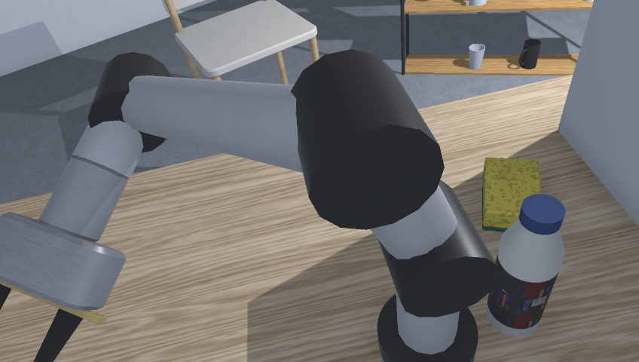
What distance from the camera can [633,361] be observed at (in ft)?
1.293

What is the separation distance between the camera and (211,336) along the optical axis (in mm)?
470

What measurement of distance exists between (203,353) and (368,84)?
355 millimetres

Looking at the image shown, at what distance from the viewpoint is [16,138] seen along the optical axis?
7.328 ft

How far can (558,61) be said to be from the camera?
2022mm

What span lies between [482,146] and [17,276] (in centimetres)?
55.1

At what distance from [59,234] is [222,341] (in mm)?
191

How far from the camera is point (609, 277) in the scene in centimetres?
45.4

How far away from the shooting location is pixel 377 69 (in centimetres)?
24.1

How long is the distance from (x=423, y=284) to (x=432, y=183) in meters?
0.091

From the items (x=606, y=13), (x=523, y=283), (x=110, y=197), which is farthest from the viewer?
(x=606, y=13)

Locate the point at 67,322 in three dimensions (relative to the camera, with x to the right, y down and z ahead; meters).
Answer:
(-0.211, 0.119, 0.376)

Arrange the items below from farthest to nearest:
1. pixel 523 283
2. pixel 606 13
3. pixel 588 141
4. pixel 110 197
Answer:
1. pixel 588 141
2. pixel 606 13
3. pixel 110 197
4. pixel 523 283

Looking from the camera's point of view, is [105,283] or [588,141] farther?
[588,141]

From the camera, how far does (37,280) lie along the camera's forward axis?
36.3 cm

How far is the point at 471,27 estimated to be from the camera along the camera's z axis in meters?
2.381

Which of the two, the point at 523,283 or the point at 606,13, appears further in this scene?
the point at 606,13

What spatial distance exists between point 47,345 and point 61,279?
0.060 m

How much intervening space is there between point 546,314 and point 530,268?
11.8 cm

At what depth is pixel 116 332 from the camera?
1.610 ft

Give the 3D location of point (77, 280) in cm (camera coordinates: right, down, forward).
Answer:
(-19.6, 8.0, 36.2)

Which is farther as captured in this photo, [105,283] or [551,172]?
[551,172]

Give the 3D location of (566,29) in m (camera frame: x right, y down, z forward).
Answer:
(1.227, -0.751, 2.227)
